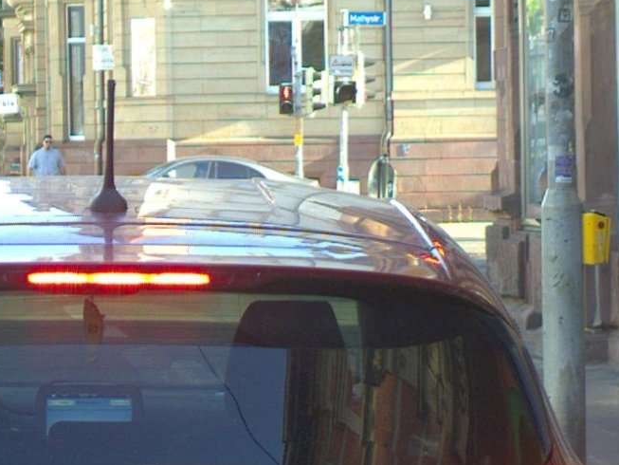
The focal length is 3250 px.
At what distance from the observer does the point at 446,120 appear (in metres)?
62.7

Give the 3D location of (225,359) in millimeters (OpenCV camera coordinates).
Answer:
(-114, 171, 4403)

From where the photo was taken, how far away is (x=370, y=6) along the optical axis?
62.8m

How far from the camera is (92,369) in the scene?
4.28 metres

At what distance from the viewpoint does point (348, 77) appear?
6172 centimetres

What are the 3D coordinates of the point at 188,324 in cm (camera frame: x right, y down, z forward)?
(-17, 13, 455)

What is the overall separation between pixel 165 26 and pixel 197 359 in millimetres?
59206

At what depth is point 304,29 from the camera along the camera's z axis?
6861 centimetres

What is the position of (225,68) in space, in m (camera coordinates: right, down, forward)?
(-1.63, -3.14, 62.87)

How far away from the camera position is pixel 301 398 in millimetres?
4352

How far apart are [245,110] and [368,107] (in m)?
2.38

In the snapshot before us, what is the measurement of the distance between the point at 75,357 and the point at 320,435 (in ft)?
1.22

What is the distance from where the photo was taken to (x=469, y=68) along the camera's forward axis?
206ft

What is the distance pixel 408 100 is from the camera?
62.9 meters

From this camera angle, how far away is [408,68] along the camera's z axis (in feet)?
206

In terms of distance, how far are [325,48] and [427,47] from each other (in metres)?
1.98

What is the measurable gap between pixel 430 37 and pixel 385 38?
877 millimetres
